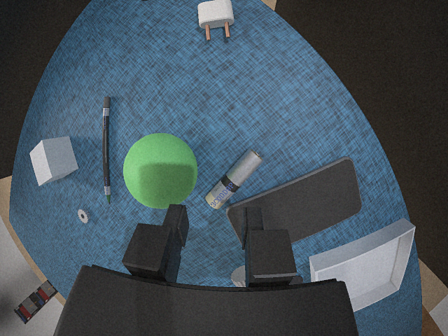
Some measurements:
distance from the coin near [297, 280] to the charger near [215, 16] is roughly 12.4 inches
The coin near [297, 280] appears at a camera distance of 8.2 inches.
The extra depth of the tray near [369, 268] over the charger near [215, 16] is 2.0 inches.
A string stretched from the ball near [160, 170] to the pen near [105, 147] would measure 4.6 inches.
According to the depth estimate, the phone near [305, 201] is 7.0 inches from the camera.
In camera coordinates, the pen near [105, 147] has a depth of 7.7 inches.
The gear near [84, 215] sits 8.8 inches from the camera.
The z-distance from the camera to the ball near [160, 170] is 5.2 inches.
